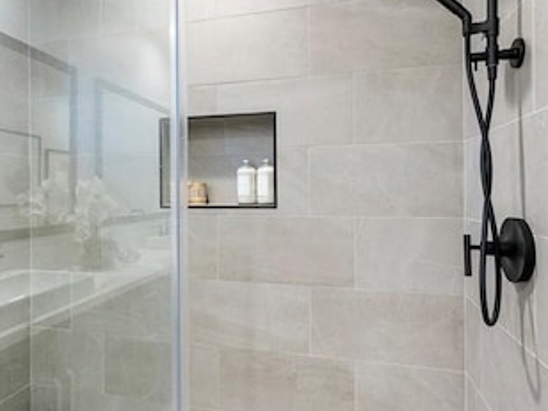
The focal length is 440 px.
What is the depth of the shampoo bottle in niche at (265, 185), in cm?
166.2
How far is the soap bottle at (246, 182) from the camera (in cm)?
168.5
